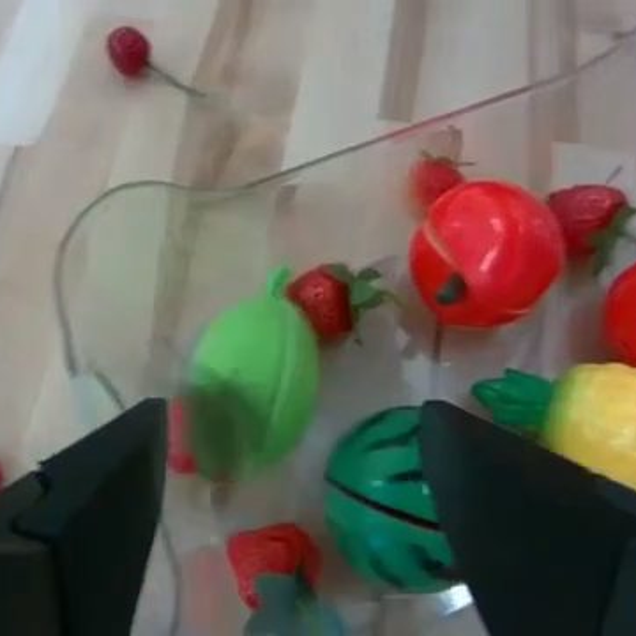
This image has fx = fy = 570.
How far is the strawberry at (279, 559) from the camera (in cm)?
21.5
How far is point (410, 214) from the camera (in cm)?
28.0
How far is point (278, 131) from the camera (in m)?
0.30
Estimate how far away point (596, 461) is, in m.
0.20
